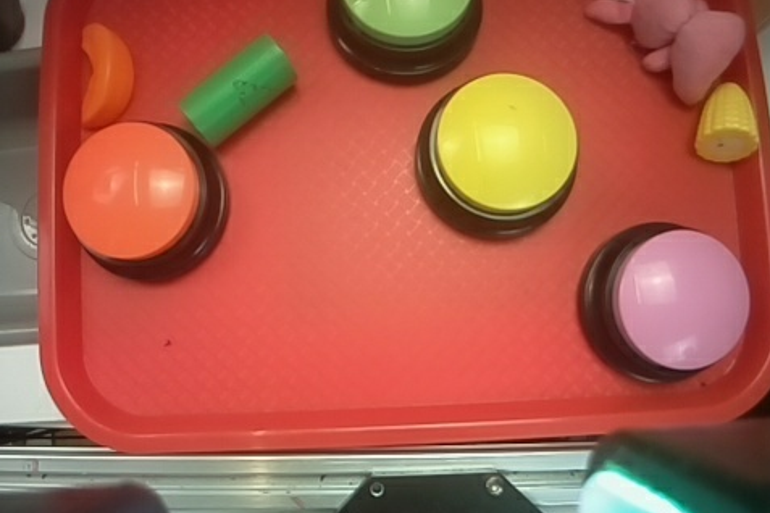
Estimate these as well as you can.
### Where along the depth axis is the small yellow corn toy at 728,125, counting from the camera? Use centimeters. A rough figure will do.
28 centimeters.

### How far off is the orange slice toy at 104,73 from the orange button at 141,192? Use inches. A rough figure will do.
3 inches.

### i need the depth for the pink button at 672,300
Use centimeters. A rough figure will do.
27 centimeters.

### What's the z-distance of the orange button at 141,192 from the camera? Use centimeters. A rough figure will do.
26 centimeters.

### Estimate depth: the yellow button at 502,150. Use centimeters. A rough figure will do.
27 centimeters.

